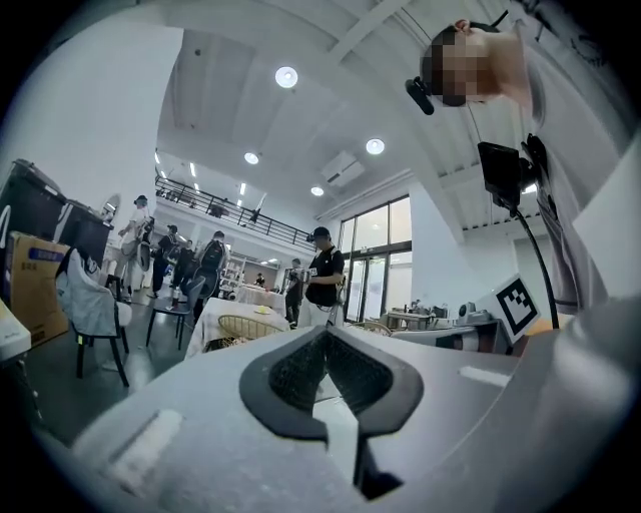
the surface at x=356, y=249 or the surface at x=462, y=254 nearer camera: The surface at x=462, y=254
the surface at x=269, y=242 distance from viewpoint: 5.60 meters
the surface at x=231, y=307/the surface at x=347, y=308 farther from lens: The surface at x=347, y=308
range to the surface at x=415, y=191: 3.91 meters
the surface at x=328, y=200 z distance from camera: 6.64 meters
